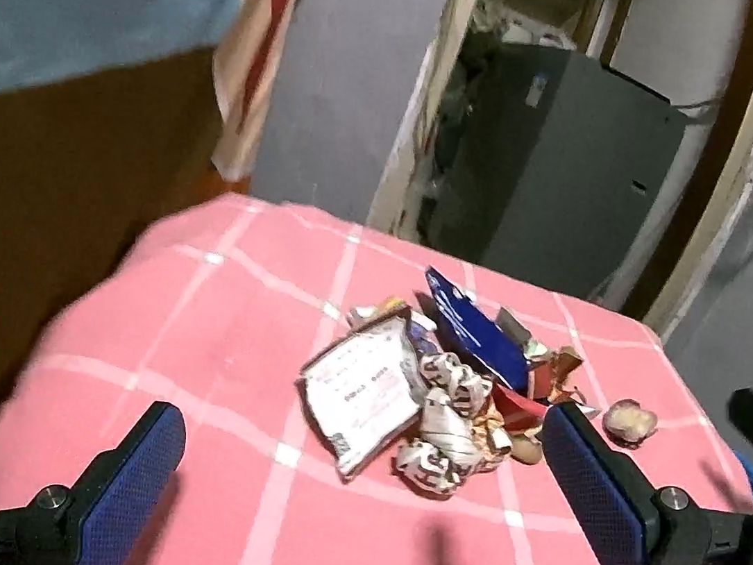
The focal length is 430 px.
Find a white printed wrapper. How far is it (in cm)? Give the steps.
Pixel: (363, 391)
Edge pixels: (343, 338), (397, 433)
Apparent size = sqrt((397 - 343)^2 + (433 - 338)^2) = 109 px
True size: about 4.8 cm
Distance from the camera = focal length * true size / apparent size = 430 * 4.8 / 109 = 18.9 cm
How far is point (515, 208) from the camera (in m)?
1.06
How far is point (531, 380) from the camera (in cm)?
23.0
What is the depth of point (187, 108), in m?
0.28
